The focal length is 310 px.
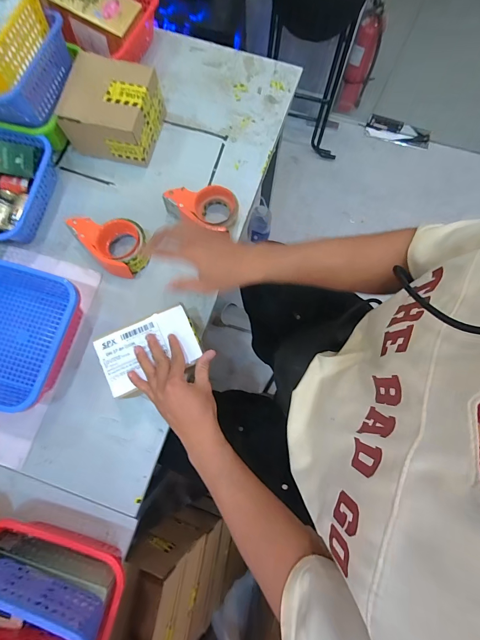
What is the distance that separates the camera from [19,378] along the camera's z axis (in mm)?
544

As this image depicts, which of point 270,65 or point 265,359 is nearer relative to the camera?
point 270,65

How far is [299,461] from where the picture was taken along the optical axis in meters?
0.41

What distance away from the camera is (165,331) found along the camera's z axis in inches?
19.50

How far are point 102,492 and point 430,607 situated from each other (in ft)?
1.67

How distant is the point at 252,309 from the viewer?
0.77 meters

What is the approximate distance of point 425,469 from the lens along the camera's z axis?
21.6cm

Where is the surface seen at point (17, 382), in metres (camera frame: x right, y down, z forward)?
(-0.383, 0.108, 0.540)

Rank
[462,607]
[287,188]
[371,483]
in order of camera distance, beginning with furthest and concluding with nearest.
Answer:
[287,188], [371,483], [462,607]

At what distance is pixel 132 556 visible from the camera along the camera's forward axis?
55.1 cm

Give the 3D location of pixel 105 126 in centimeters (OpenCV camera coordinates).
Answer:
(-24.6, -35.5, 57.6)

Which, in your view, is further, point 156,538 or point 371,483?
point 156,538

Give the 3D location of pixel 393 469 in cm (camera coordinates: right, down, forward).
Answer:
(11.8, 11.5, 24.3)

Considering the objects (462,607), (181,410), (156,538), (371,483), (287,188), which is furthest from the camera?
(287,188)

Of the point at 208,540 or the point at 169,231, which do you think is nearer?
the point at 169,231

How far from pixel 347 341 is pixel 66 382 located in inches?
19.55

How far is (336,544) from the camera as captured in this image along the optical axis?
27.5 centimetres

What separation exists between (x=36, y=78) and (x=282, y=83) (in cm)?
50.0

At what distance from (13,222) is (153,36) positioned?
0.54 m

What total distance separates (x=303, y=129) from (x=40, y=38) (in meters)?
1.30

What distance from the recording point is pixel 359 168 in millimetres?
1563

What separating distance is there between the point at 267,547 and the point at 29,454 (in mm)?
437

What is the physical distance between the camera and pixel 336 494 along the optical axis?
305 millimetres
